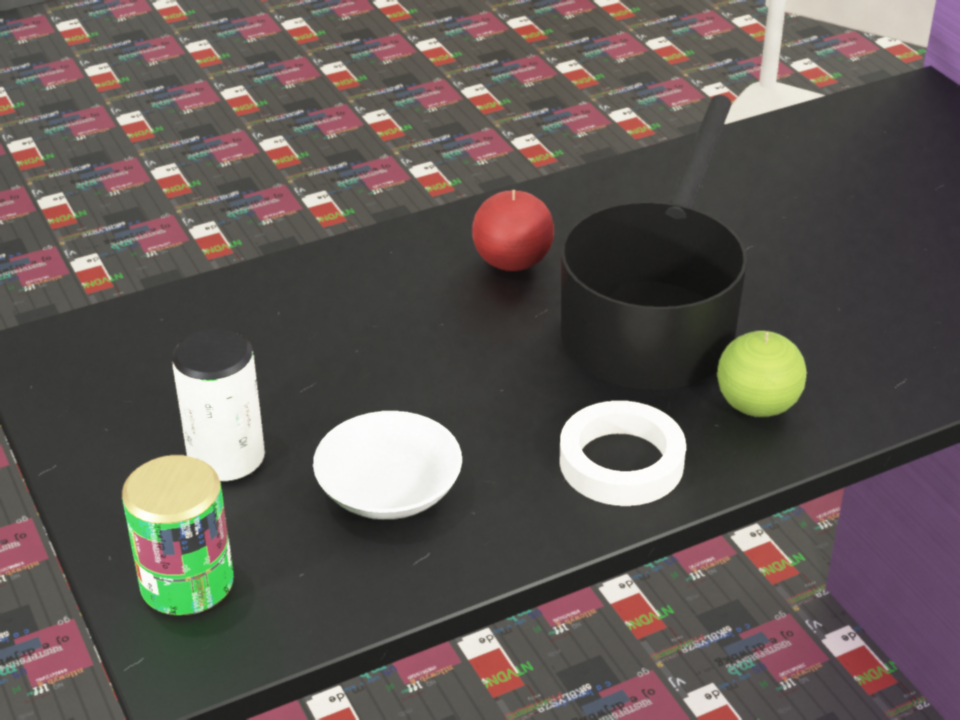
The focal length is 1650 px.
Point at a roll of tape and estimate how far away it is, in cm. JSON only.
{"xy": [616, 481], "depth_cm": 137.9}
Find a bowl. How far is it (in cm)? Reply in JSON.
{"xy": [387, 464], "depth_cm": 142.6}
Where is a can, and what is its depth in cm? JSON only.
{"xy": [178, 534], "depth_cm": 123.7}
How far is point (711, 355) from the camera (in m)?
1.505
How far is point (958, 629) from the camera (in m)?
2.266
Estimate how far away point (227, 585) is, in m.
1.307
